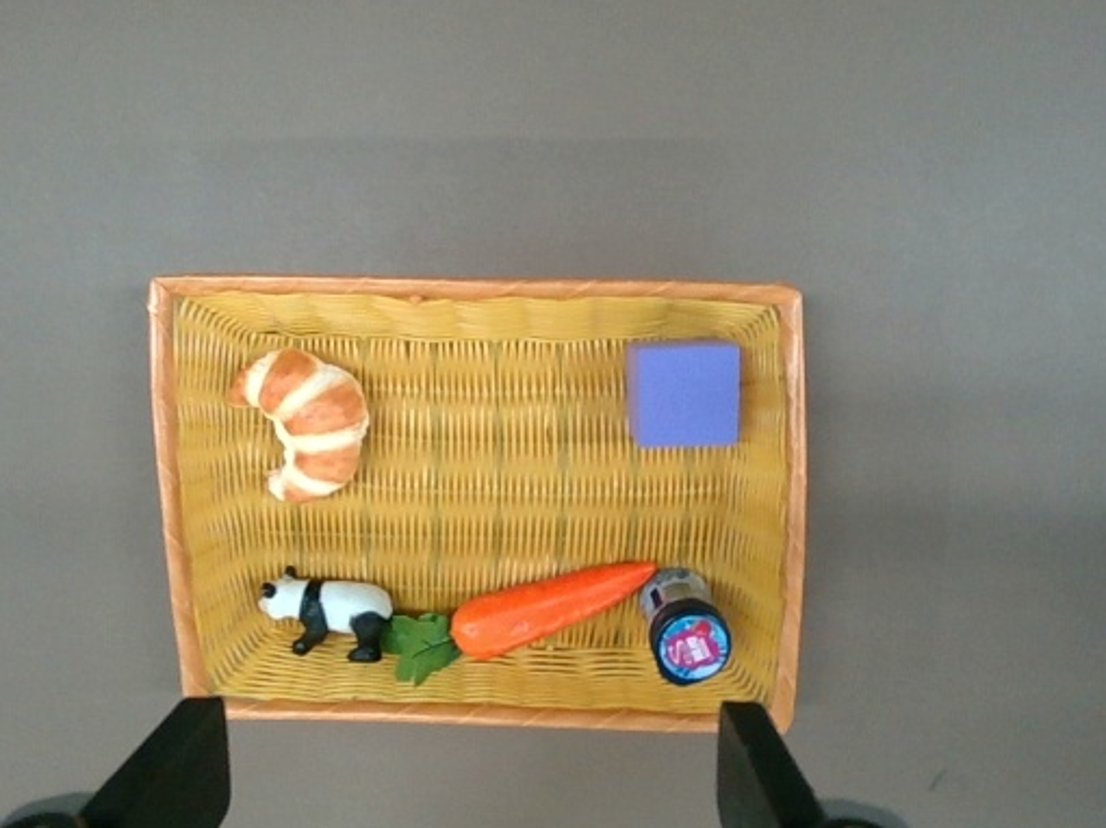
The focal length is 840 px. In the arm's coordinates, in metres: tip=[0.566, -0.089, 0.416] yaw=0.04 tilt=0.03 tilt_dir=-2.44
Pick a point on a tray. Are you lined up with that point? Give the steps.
Tray: pixel (502, 477)
Spot straight below the gripper: (525, 460)
Gap right in the picture ≈ -0.016 m
Gap up in the picture ≈ -0.012 m
Picture right, in the arm's axes = (cos(yaw), sin(yaw)) = (cos(0.04), sin(0.04)) = (0.999, 0.040)
Picture up, in the arm's axes = (-sin(yaw), cos(yaw)) = (-0.040, 0.999)
Move = gap right × picture right + gap up × picture up = -0.016 × (0.999, 0.040) + (-0.012) × (-0.040, 0.999) = (-0.016, -0.013) m
Target = tip + move = (0.566, -0.089) + (-0.016, -0.013) = (0.550, -0.102) m
Distance to move = √((-0.016)² + (-0.013)²) = 0.021 m
Lined up (within 0.02 m)? 0.021 ≥ 0.02, so no
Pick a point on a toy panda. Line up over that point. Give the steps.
Toy panda: pixel (341, 607)
Spot straight below the gripper: (525, 460)
Gap right in the picture ≈ -0.123 m
Gap up in the picture ≈ -0.094 m
Picture right, in the arm's axes = (cos(yaw), sin(yaw)) = (cos(0.04), sin(0.04)) = (0.999, 0.040)
Picture up, in the arm's axes = (-sin(yaw), cos(yaw)) = (-0.040, 0.999)
Move = gap right × picture right + gap up × picture up = -0.123 × (0.999, 0.040) + (-0.094) × (-0.040, 0.999) = (-0.119, -0.099) m
Target = tip + move = (0.566, -0.089) + (-0.119, -0.099) = (0.447, -0.188) m
Distance to move = √((-0.119)² + (-0.099)²) = 0.155 m
Lined up before the move (within 0.02 m)? 0.155 ≥ 0.02, so no
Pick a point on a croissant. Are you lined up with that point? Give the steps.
Croissant: pixel (313, 404)
Spot straight below the gripper: (525, 460)
Gap right in the picture ≈ -0.130 m
Gap up in the picture ≈ 0.043 m
Picture right, in the arm's axes = (cos(yaw), sin(yaw)) = (cos(0.04), sin(0.04)) = (0.999, 0.040)
Picture up, in the arm's axes = (-sin(yaw), cos(yaw)) = (-0.040, 0.999)
Move = gap right × picture right + gap up × picture up = -0.130 × (0.999, 0.040) + 0.043 × (-0.040, 0.999) = (-0.132, 0.038) m
Target = tip + move = (0.566, -0.089) + (-0.132, 0.038) = (0.434, -0.051) m
Distance to move = √((-0.132)² + 0.038²) = 0.137 m
Lined up (within 0.02 m)? 0.137 ≥ 0.02, so no
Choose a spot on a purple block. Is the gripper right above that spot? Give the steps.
Purple block: pixel (684, 382)
Spot straight below the gripper: (525, 460)
Gap right in the picture ≈ 0.098 m
Gap up in the picture ≈ 0.054 m
Picture right, in the arm's axes = (cos(yaw), sin(yaw)) = (cos(0.04), sin(0.04)) = (0.999, 0.040)
Picture up, in the arm's axes = (-sin(yaw), cos(yaw)) = (-0.040, 0.999)
Move = gap right × picture right + gap up × picture up = 0.098 × (0.999, 0.040) + 0.054 × (-0.040, 0.999) = (0.096, 0.058) m
Target = tip + move = (0.566, -0.089) + (0.096, 0.058) = (0.662, -0.031) m
Distance to move = √(0.096² + 0.058²) = 0.112 m
Lined up (within 0.02 m)? 0.112 ≥ 0.02, so no
